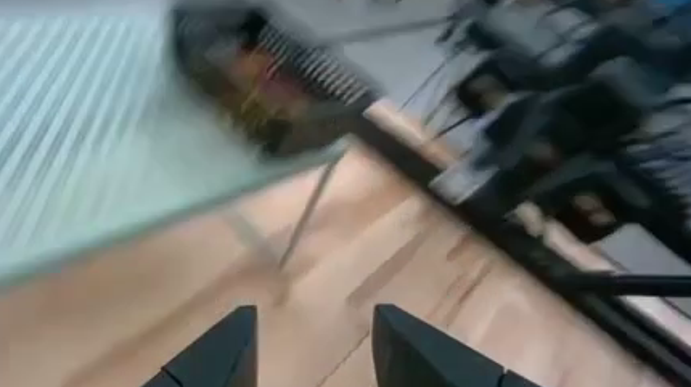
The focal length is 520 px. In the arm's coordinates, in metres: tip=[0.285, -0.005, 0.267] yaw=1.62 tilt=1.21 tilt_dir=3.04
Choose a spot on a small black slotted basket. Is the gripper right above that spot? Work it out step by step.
Small black slotted basket: at (222, 28)
Where the gripper would land: below the image
Gap right in the image: about -0.020 m
Gap up in the image: about 0.369 m
Image right, in the arm's axes = (cos(yaw), sin(yaw)) = (cos(1.62), sin(1.62)) = (-0.049, 0.999)
Image up, in the arm's axes = (-sin(yaw), cos(yaw)) = (-0.999, -0.049)
Move = gap right * image right + gap up * image up = -0.020 * (-0.049, 0.999) + 0.369 * (-0.999, -0.049) = (-0.368, -0.038) m
New position = tip + move = (0.285, -0.005) + (-0.368, -0.038) = (-0.083, -0.043) m
Distance to move = sqrt((-0.368)^2 + (-0.038)^2) = 0.370 m
Lined up (within 0.02 m)? 0.370 >= 0.02, so no
